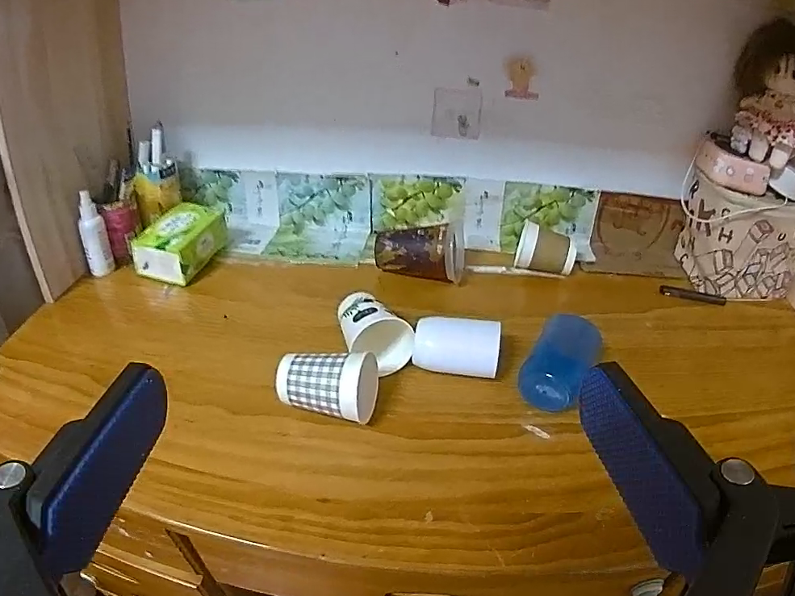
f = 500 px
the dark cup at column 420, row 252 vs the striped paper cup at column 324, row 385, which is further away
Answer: Looks like the dark cup.
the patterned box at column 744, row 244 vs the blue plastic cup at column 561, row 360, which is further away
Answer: Looks like the patterned box.
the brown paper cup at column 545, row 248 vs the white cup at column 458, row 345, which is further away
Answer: Looks like the brown paper cup.
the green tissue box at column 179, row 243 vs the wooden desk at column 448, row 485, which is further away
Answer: Looks like the green tissue box.
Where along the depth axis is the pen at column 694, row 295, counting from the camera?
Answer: That's 0.598 m.
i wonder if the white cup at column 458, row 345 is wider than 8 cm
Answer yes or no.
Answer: No.
